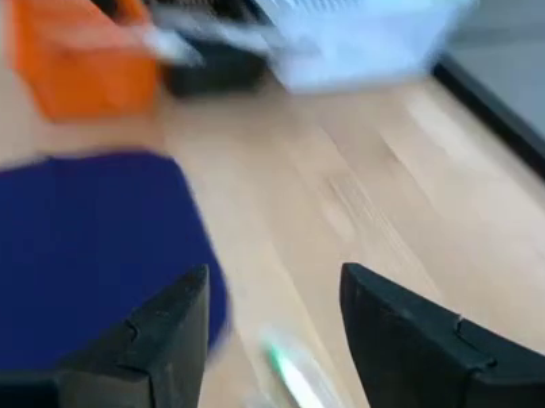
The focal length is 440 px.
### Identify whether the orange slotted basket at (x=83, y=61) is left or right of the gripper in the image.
Left.

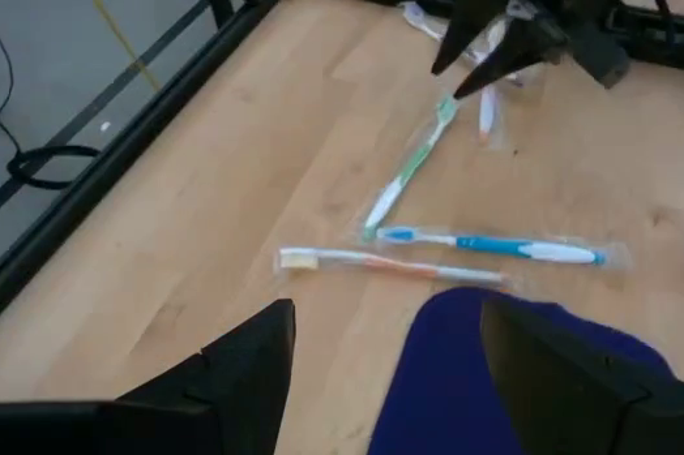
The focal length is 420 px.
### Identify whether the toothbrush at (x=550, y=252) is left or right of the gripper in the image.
Right.

